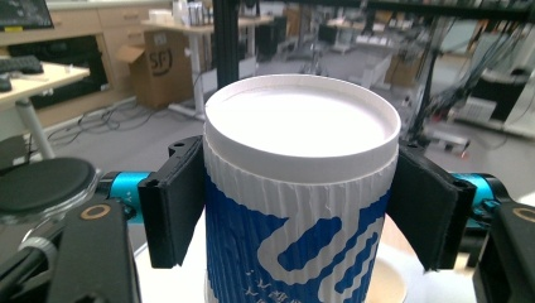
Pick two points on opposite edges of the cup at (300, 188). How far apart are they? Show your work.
Physical span ≈ 5.5 cm
Opposite edges: (206, 188), (388, 188)
Apparent span = 388 − 206 = 182 px
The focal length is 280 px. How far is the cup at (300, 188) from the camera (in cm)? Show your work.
Distance from the camera = focal length × physical span ÷ apparent span = 280 × 5.5 ÷ 182 = 8.5 cm
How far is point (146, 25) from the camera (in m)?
2.013
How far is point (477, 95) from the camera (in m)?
2.336
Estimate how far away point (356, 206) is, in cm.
7.4
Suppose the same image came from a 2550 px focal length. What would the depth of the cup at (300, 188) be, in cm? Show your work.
Distance from the camera = focal length × physical span ÷ apparent span = 2550 × 5.5 ÷ 182 = 77.1 cm
